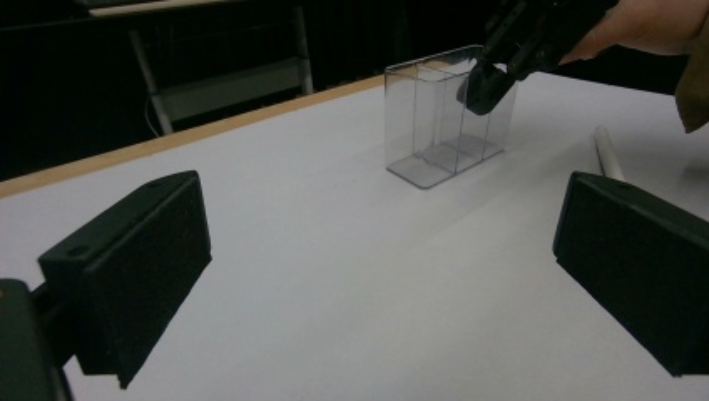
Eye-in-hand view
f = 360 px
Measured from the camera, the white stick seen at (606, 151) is 362 millimeters away.
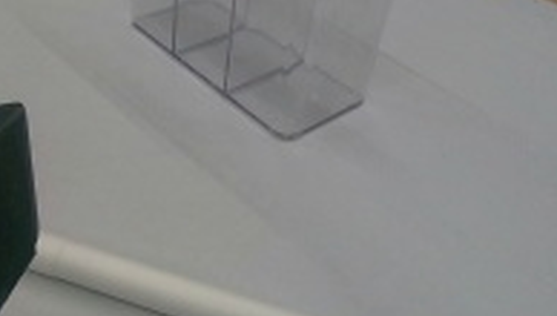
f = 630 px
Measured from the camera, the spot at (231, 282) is 219 millimeters away.
